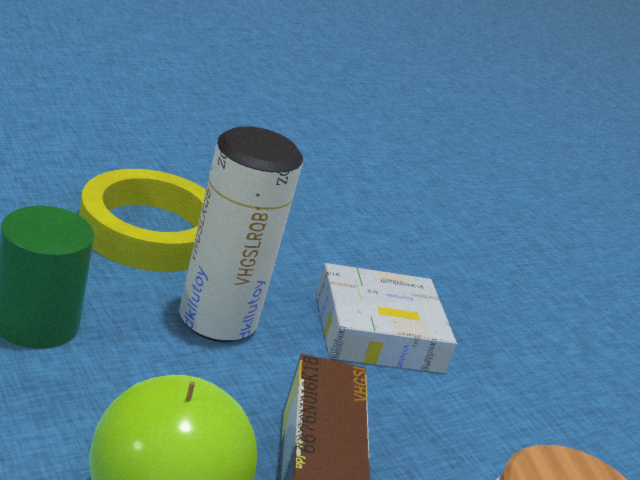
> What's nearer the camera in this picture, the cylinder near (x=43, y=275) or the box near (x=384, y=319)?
cylinder
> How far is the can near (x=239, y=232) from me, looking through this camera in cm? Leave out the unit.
57.0
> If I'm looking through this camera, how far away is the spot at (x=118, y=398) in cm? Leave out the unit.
45.9
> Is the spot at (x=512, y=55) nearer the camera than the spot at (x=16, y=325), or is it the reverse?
spot at (x=16, y=325)
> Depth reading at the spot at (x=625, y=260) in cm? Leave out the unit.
87.6
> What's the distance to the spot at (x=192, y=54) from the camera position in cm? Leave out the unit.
104.0
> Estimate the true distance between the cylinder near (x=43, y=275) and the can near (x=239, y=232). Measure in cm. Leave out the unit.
11.6
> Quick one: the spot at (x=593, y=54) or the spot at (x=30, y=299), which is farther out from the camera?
spot at (x=593, y=54)
